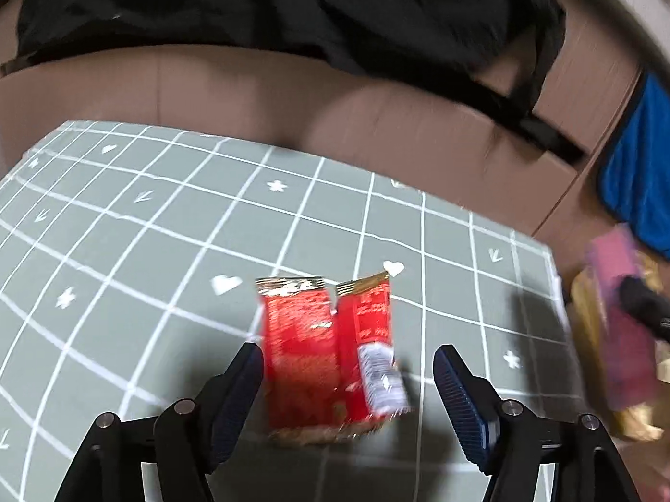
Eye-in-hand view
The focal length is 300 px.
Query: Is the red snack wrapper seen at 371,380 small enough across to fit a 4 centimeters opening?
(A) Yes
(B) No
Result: A
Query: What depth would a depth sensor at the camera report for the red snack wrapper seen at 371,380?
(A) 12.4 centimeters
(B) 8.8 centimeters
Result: A
